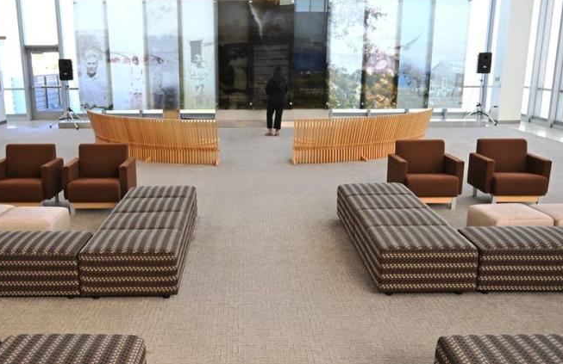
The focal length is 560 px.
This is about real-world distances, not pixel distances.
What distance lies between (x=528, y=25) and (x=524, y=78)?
1.49 metres

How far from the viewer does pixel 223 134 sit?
14.3 meters

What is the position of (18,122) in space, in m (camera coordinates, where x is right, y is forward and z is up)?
(-8.22, 16.97, 1.86)

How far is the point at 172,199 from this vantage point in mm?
5983

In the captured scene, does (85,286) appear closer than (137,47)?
Yes

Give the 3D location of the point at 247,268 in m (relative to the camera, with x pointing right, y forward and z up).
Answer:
(-0.32, 5.25, -0.83)

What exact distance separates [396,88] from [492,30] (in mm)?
3824

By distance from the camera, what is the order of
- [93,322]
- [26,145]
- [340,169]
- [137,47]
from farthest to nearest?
[137,47] > [340,169] > [26,145] > [93,322]

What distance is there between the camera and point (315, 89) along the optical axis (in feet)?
52.1

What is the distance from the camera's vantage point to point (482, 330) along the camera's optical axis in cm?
416

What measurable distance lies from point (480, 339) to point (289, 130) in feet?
39.3

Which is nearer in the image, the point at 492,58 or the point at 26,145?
the point at 26,145

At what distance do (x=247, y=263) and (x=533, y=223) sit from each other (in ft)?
9.29

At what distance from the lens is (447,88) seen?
16612 mm

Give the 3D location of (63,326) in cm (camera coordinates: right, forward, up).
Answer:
(-164, 406, -109)

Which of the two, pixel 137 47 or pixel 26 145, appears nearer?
pixel 26 145

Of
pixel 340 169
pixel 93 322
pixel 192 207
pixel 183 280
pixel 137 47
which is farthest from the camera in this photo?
pixel 137 47

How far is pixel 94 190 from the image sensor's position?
22.4ft

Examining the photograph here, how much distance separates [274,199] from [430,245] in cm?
344

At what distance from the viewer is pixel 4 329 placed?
4.00m

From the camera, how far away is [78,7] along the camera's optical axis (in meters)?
15.3

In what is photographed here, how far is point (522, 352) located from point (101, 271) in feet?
10.2

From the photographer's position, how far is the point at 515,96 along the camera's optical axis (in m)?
17.0
